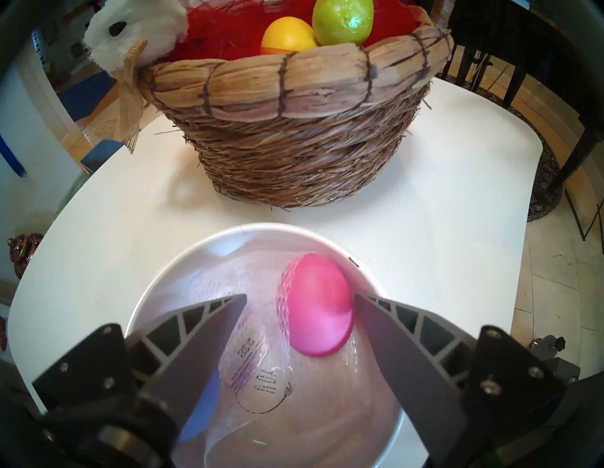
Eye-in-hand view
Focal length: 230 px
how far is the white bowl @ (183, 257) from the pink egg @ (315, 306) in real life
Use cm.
8.0 cm

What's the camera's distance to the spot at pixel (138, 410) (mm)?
46 mm

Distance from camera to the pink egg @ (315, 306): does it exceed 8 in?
no

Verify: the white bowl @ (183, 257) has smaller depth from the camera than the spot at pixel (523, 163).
yes

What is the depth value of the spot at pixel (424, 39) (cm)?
10.4 cm

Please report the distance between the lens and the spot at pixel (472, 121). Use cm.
25.9 cm

